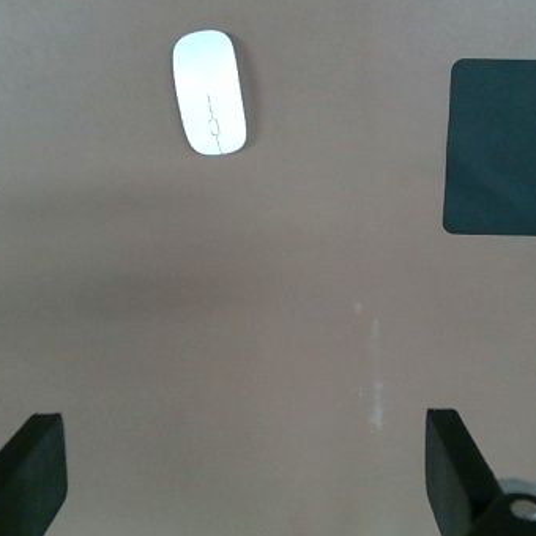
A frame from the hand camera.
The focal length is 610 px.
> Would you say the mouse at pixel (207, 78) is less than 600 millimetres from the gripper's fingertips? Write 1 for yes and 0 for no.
1
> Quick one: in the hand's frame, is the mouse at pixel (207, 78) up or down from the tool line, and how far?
up 130 millimetres
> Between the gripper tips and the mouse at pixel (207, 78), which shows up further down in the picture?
the gripper tips
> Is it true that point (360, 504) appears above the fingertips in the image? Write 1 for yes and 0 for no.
0
